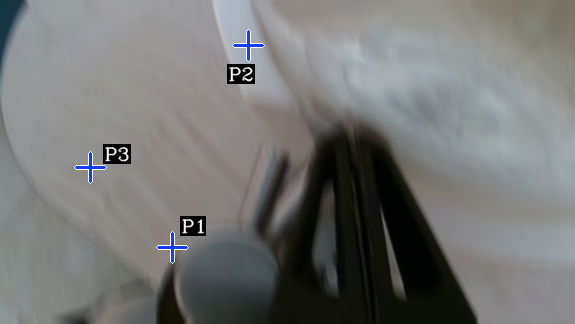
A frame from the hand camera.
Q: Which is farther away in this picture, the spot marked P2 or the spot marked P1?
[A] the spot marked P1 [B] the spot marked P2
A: [A]
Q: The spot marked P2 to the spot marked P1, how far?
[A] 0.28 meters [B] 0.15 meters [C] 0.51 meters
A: [A]
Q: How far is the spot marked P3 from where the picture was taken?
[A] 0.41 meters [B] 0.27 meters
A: [A]
